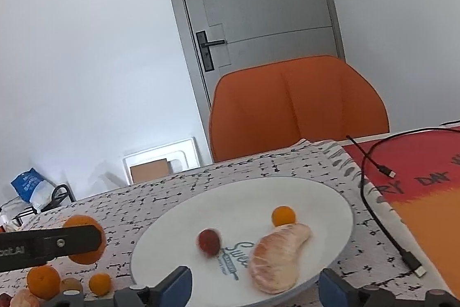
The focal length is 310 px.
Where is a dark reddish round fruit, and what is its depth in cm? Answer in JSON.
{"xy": [207, 239], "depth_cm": 30.3}
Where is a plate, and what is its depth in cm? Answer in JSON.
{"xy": [239, 209], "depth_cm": 35.1}
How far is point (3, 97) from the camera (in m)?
1.505
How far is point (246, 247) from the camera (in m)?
0.309
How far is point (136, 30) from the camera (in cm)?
147.1
